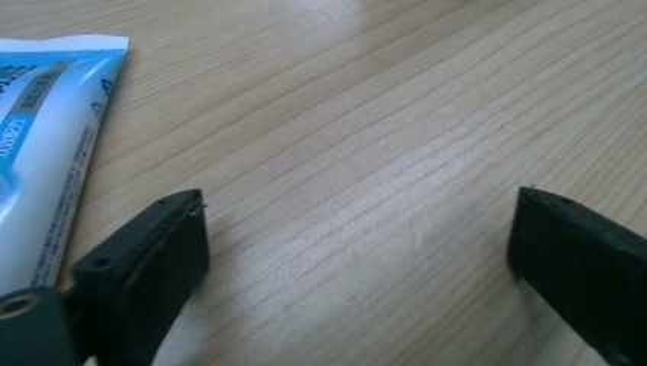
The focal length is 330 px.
**Question:** In this picture, how far from the camera is the tube at (46, 153)?
**Answer:** I'd estimate 3.6 in.

**Question:** distance from the surface at (148, 342) to the tube at (46, 153)?
**Answer:** roughly 2.6 in

**Question:** How distant is the surface at (385, 305) from the surface at (469, 208)?
**Answer:** About 1.6 in, straight-line.

**Question:** What is the Euclidean distance between the surface at (171, 115) and the surface at (322, 229)?
**Answer:** About 2.7 in apart.

**Question:** Say the depth of the surface at (171, 115).
**Answer:** Looks like 4.7 in.

